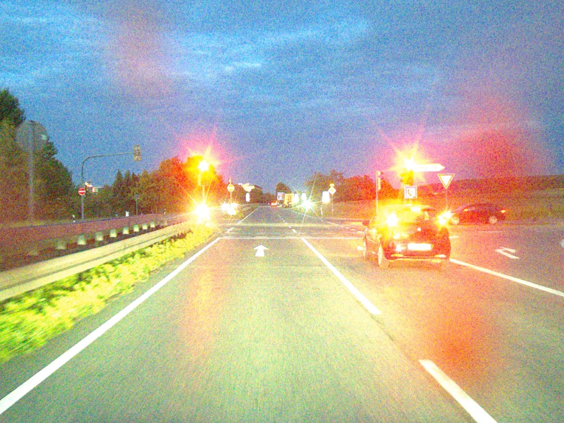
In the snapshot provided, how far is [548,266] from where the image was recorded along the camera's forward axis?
1675 centimetres

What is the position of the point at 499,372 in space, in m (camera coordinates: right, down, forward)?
(1.99, 1.40, 6.22)

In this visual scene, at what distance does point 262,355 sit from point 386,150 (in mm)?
29115

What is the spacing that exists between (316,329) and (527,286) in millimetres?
6107

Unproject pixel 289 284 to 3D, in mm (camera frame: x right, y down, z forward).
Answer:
(136, 1316, 12862)

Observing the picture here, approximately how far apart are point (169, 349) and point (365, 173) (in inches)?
1137

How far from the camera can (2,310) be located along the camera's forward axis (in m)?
7.56

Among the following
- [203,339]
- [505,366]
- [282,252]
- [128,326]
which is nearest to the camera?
[505,366]

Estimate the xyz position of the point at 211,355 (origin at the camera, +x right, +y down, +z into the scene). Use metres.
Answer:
(-0.72, 1.38, 6.85)

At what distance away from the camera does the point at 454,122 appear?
34.9m

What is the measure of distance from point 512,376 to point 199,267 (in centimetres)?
1078

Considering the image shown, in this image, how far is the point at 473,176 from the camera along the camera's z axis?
115 ft

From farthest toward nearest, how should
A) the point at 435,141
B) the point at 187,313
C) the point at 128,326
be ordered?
the point at 435,141
the point at 187,313
the point at 128,326

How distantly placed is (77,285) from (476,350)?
6.09 meters

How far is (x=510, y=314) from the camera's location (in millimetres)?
9347

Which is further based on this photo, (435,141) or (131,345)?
(435,141)

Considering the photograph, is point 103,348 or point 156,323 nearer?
point 103,348

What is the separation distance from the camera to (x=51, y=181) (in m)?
60.3

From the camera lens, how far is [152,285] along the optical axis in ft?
40.9

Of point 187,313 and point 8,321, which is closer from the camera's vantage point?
point 8,321

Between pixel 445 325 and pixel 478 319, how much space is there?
0.77 m

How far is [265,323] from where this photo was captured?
865 centimetres

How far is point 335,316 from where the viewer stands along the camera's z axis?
29.9 feet
